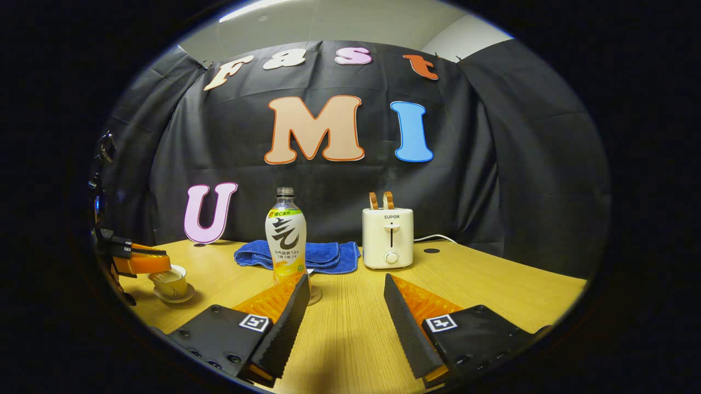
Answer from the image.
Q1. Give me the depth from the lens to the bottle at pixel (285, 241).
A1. About 0.218 m.

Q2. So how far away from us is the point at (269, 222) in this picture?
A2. Its depth is about 0.219 m.

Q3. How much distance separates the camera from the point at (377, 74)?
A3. About 0.582 m from the camera.

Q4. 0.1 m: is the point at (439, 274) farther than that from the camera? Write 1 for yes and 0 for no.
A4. 1

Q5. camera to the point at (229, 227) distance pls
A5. It's about 0.599 m away.

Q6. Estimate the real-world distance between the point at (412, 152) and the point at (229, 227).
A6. Somewhere around 0.793 m.

